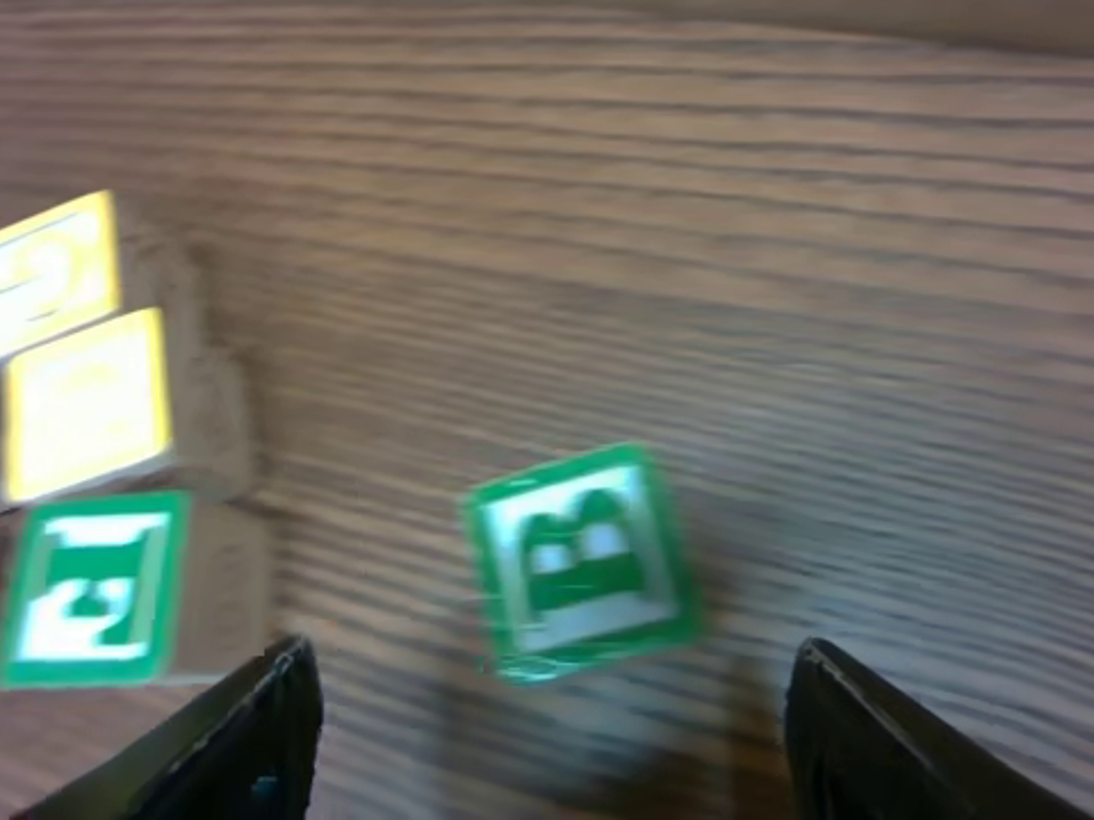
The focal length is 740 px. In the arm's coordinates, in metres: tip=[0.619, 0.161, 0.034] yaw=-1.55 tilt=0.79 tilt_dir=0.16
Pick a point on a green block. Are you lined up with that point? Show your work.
Green block: pixel (568, 522)
Spot straight below the gripper: (557, 678)
Error right in the picture ≈ 0.001 m
Error up in the picture ≈ 0.022 m
Picture right, in the arm's axes = (cos(yaw), sin(yaw)) = (cos(-1.55), sin(-1.55)) = (0.021, -1.000)
Picture up, in the arm's axes = (-sin(yaw), cos(yaw)) = (1.000, 0.021)
Move = error right · picture right + error up · picture up = 0.001 · (0.021, -1.000) + 0.022 · (1.000, 0.021) = (0.022, -0.001) m
New position = tip + move = (0.619, 0.161) + (0.022, -0.001) = (0.641, 0.160) m
Distance to move = √(0.022² + (-0.001)²) = 0.022 m
Lined up (within 0.02 m)? 0.022 ≥ 0.02, so no
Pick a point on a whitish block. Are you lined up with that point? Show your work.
Whitish block: pixel (124, 406)
Spot straight below the gripper: (557, 678)
Error right in the picture ≈ -0.076 m
Error up in the picture ≈ 0.045 m
Picture right, in the arm's axes = (cos(yaw), sin(yaw)) = (cos(-1.55), sin(-1.55)) = (0.021, -1.000)
Picture up, in the arm's axes = (-sin(yaw), cos(yaw)) = (1.000, 0.021)
Move = error right · picture right + error up · picture up = -0.076 · (0.021, -1.000) + 0.045 · (1.000, 0.021) = (0.043, 0.077) m
New position = tip + move = (0.619, 0.161) + (0.043, 0.077) = (0.662, 0.238) m
Distance to move = √(0.043² + 0.077²) = 0.088 m
Lined up (within 0.02 m)? 0.088 ≥ 0.02, so no
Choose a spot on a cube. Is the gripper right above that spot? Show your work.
Cube: pixel (137, 600)
Spot straight below the gripper: (557, 678)
Error right in the picture ≈ -0.067 m
Error up in the picture ≈ 0.011 m
Picture right, in the arm's axes = (cos(yaw), sin(yaw)) = (cos(-1.55), sin(-1.55)) = (0.021, -1.000)
Picture up, in the arm's axes = (-sin(yaw), cos(yaw)) = (1.000, 0.021)
Move = error right · picture right + error up · picture up = -0.067 · (0.021, -1.000) + 0.011 · (1.000, 0.021) = (0.010, 0.067) m
New position = tip + move = (0.619, 0.161) + (0.010, 0.067) = (0.629, 0.228) m
Distance to move = √(0.010² + 0.067²) = 0.068 m
Lined up (within 0.02 m)? 0.068 ≥ 0.02, so no
